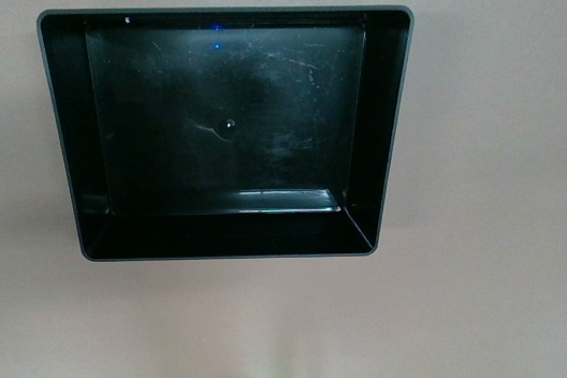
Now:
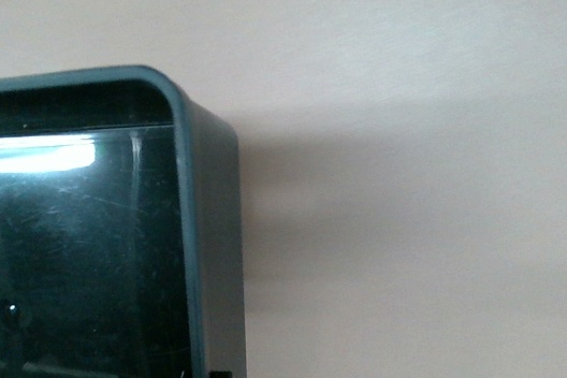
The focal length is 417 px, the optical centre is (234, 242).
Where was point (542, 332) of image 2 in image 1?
[425, 146]
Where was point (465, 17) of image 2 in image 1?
out of view
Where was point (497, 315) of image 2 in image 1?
[403, 139]
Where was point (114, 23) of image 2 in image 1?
out of view
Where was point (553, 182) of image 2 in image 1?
[430, 60]
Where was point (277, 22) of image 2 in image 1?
out of view
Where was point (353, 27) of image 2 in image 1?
out of view
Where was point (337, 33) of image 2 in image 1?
out of view
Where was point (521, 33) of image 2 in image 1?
out of view
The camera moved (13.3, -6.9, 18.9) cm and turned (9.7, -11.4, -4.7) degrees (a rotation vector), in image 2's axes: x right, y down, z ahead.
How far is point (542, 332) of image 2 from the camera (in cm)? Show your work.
Same point in image 1: (425, 146)
Lens distortion: small
With the camera's turn undone = (425, 146) rotated by (-9.7, 11.4, 4.7) degrees = (536, 232)
Parallax in y = 232 - 332 = -100 px
Pixels from centre = 232 - 242 = -10 px
Depth = (focal length * move down - pixels from centre * move ahead) / parallax = (417 * (-6.9) - (-10) * 18.9) / (-100) = (-2877.3 - (-189)) / (-100) = -2688.3 / (-100) = 26.9 cm
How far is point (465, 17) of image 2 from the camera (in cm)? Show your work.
Same point in image 1: out of view, so can't triangulate
Depth by eye ~ 22.3 cm
